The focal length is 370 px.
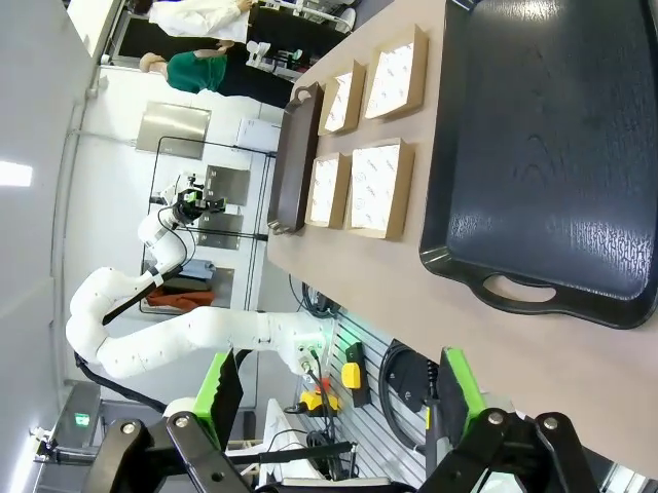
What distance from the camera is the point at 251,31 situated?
199.0cm

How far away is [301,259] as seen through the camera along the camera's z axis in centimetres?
87.9

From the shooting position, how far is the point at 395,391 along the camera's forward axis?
2.352 feet

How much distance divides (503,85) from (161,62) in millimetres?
2771

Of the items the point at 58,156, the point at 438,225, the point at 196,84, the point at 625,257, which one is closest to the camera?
the point at 625,257

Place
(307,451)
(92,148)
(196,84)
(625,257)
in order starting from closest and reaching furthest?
(625,257), (307,451), (196,84), (92,148)

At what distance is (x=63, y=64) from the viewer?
7.497 ft

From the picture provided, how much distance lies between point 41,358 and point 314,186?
3.500 metres

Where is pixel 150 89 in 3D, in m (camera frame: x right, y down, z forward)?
(-1.971, -1.778, 3.407)

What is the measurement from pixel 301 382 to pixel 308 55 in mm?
2456

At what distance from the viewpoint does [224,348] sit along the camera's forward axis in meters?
0.926

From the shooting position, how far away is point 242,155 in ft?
12.837

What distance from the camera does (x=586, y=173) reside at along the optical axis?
0.263m

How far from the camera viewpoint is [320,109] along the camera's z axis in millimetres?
861

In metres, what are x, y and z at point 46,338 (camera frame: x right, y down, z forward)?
(-2.837, 0.823, 2.849)

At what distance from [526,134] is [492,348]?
22.0 centimetres

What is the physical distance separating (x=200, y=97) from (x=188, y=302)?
2.223 m

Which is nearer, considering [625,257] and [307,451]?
[625,257]

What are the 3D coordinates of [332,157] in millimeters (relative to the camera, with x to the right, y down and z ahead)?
(-3, -194, 723)

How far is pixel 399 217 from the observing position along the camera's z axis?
20.39 inches

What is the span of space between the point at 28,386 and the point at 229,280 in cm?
246.5

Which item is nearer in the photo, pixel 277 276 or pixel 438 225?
pixel 438 225

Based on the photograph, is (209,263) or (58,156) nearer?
(58,156)
